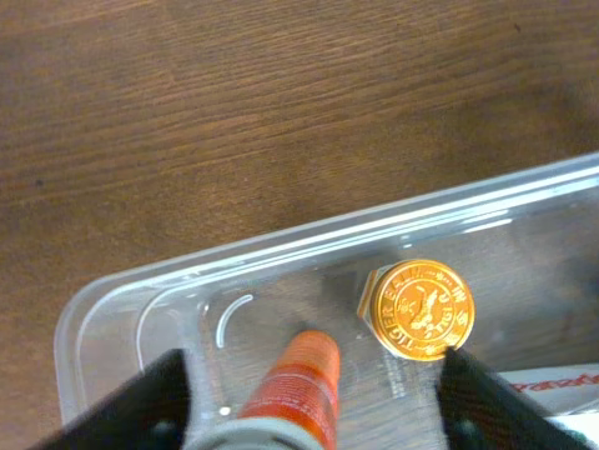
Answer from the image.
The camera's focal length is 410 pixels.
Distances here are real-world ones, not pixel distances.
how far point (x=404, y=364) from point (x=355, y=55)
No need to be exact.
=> 7 in
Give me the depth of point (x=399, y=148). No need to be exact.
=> 9 in
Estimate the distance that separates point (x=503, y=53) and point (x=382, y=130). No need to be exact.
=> 3 in
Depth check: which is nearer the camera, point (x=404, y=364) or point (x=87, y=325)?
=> point (x=87, y=325)
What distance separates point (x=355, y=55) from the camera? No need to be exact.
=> 9 in
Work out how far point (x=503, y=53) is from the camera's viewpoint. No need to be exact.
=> 9 in
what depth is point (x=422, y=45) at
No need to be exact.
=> 9 in
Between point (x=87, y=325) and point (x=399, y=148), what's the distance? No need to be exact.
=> 7 in
